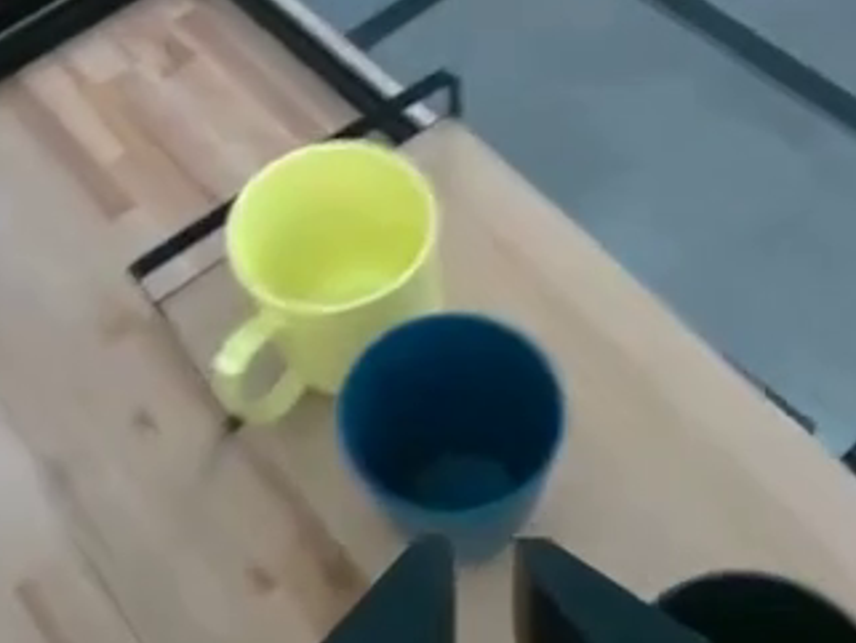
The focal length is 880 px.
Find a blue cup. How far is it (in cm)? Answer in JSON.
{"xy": [452, 409], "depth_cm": 36.2}
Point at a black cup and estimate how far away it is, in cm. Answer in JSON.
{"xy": [764, 617], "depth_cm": 25.6}
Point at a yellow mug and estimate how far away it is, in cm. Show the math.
Pixel: (332, 217)
Edges: (328, 142), (328, 390)
Span in the image = 390 − 142 = 248 px
Real span ≈ 10.7 cm
Depth = focal length × real span / span in the image = 880 × 10.7 / 248 = 38.0 cm
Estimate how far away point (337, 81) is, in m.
0.71
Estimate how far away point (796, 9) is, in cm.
185.8
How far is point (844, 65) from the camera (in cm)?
177.6
